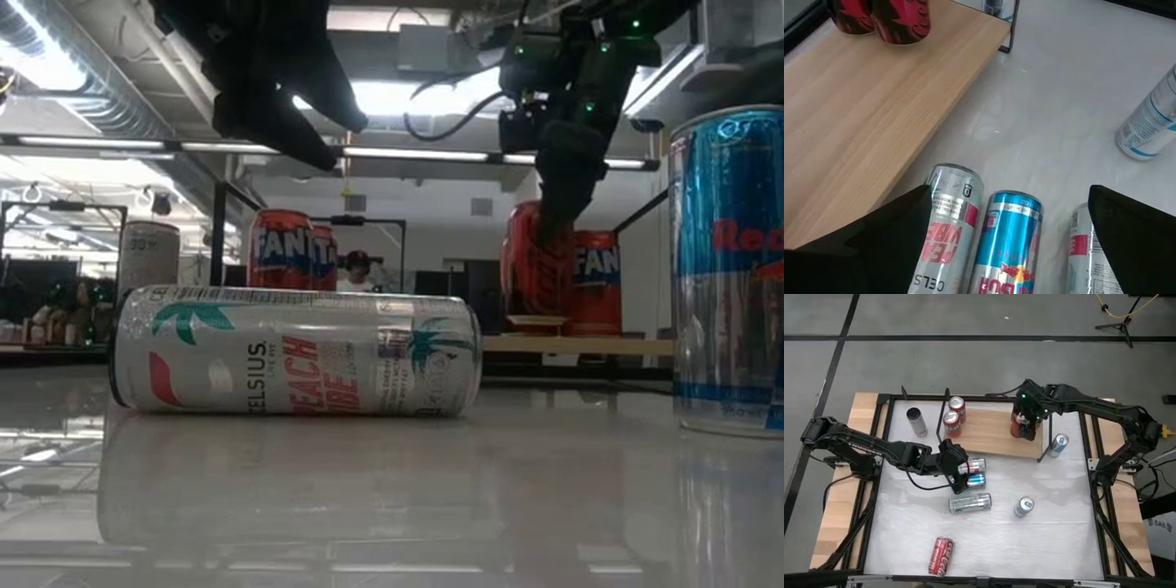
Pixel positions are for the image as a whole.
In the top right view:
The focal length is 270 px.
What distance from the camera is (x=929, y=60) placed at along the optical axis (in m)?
0.309

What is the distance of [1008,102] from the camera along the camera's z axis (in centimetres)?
34.5

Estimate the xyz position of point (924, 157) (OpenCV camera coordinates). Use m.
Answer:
(-0.063, 0.012, 0.302)

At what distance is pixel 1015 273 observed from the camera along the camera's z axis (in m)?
0.200

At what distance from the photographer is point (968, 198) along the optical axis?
0.744ft

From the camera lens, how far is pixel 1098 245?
0.692ft

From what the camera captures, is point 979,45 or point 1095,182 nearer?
point 1095,182

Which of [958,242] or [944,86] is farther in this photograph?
[944,86]

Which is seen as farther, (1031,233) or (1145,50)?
(1145,50)

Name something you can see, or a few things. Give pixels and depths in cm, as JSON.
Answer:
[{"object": "blue Red Bull can", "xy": [1008, 246], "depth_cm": 20.8}]

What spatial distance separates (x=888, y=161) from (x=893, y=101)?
69 millimetres

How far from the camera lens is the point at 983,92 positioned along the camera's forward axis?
1.156ft

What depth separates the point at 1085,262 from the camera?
0.691 ft

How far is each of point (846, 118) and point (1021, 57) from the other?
0.825 feet

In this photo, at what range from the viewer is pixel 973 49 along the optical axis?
32.2cm

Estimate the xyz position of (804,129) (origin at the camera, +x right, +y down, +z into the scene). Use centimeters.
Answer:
(-17.0, -1.7, 25.6)

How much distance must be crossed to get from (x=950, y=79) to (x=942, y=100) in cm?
3.2

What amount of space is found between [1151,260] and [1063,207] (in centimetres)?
21.5
